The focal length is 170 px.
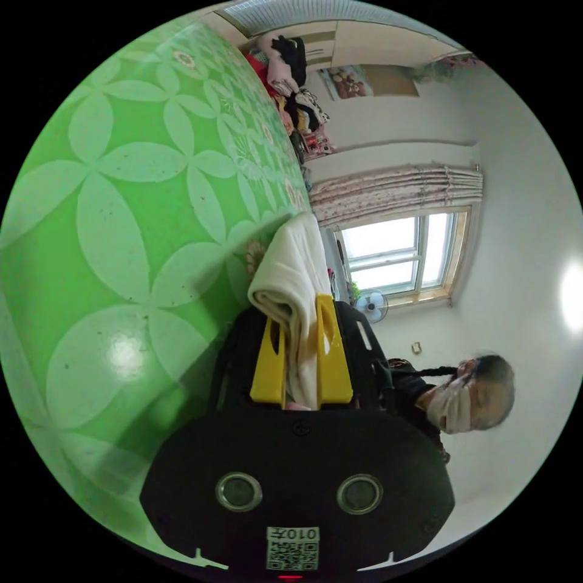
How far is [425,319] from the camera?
2990 mm

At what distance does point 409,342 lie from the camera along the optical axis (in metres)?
2.865

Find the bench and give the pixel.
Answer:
(133, 200)

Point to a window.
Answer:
(400, 254)

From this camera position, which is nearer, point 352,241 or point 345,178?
point 345,178

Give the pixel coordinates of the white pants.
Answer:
(289, 276)

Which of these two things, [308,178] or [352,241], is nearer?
[308,178]

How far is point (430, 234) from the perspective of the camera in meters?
2.375

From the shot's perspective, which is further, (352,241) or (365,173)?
(352,241)

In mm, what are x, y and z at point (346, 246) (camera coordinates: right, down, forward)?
(959, -925, 2923)

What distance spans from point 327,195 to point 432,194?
1445 mm

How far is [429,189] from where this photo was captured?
1.493 meters

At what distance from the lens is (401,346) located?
9.421 ft

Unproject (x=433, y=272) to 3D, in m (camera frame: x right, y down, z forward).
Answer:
(3.004, -0.526, 2.916)

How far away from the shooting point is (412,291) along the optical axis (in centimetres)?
318.0

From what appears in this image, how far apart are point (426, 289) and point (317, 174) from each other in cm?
328.5

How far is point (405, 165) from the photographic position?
4.912 feet

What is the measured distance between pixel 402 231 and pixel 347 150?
172.0cm

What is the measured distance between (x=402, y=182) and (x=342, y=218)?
92.8 centimetres

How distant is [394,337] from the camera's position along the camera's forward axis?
3.043 metres
